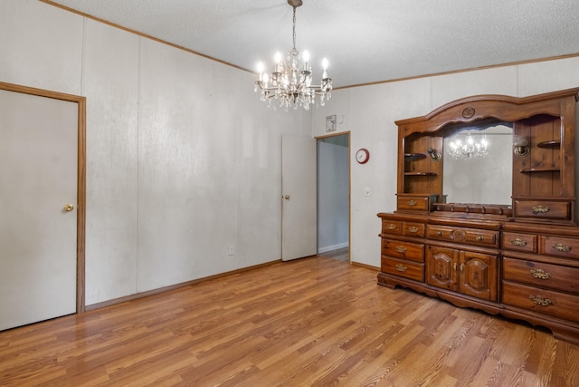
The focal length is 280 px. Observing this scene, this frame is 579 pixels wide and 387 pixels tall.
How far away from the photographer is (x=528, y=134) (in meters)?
2.87

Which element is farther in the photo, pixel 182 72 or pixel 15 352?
pixel 182 72

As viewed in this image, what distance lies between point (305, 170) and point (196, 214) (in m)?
1.95

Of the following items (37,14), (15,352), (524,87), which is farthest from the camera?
(524,87)

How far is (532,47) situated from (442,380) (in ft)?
10.5

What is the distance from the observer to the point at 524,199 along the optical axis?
2668mm

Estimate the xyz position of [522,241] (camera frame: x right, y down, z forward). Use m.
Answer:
(2.03, 0.42, 2.48)

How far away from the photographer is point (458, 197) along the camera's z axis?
3.32m

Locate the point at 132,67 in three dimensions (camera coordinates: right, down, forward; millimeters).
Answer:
(-1613, -1292, 2924)

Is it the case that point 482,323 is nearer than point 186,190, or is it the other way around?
point 482,323

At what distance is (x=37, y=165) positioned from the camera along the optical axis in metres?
2.43

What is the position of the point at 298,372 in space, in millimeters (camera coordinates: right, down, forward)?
(61, 1146, 1819)

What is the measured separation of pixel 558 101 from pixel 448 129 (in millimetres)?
1007

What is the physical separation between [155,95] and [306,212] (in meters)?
2.73

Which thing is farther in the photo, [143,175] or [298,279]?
[298,279]

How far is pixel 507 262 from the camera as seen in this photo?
8.35ft

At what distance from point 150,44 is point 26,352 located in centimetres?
291

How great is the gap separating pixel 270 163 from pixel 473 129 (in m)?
2.57

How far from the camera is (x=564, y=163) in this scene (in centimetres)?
251

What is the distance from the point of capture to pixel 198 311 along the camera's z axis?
269 cm

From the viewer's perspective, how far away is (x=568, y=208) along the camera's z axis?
96.8 inches

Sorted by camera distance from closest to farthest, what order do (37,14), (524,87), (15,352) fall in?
(15,352) → (37,14) → (524,87)

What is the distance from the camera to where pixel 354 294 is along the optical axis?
3143mm
